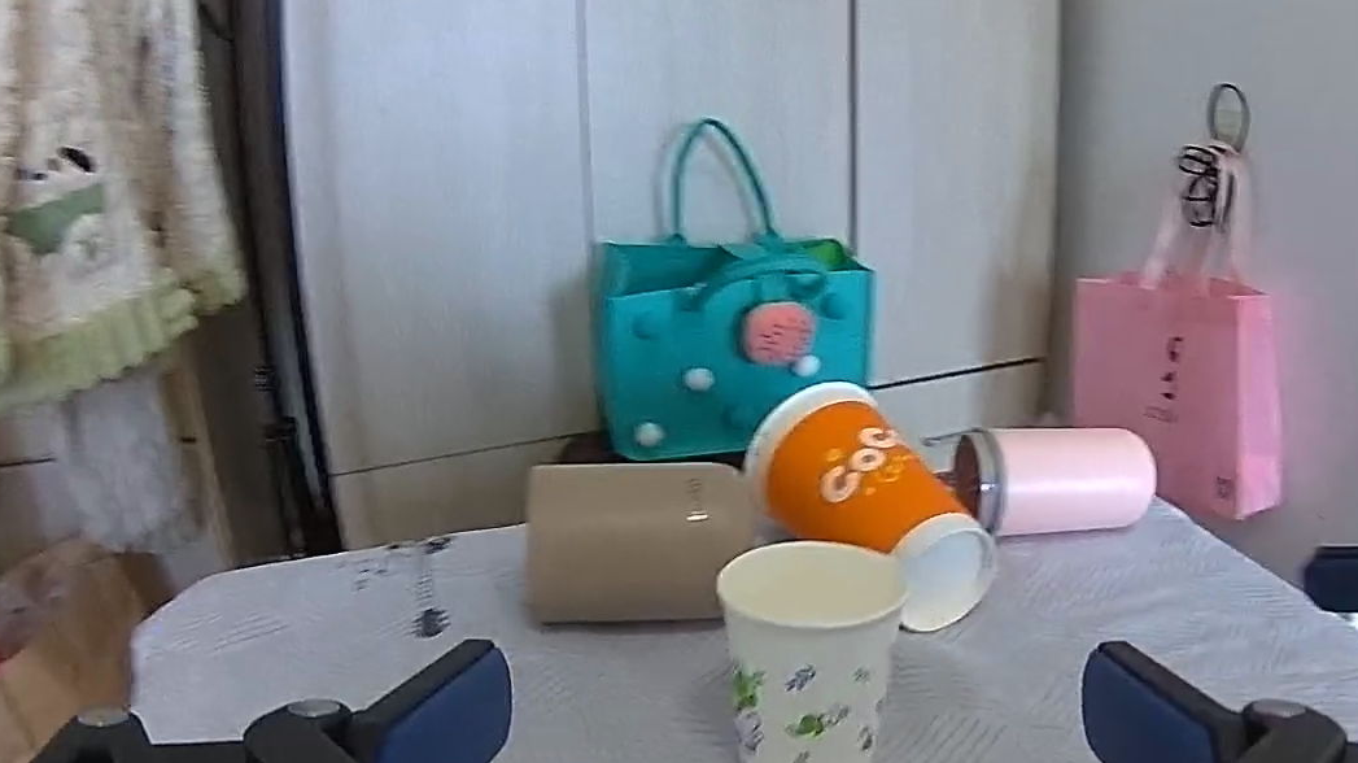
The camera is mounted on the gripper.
Which way the teal bag @ (706, 336) moves to reach the pink bottle @ (1016, 476), left or right in the image: right.
toward the brown cup @ (627, 541), the camera-relative depth direction for the pink bag @ (1174, 360): closer
In image terms, the vertical direction the brown cup @ (627, 541) must move to reach the pink bag @ (1174, 360) is up.
Horizontally in the image, the brown cup @ (627, 541) is, relative to the pink bag @ (1174, 360), to the left.
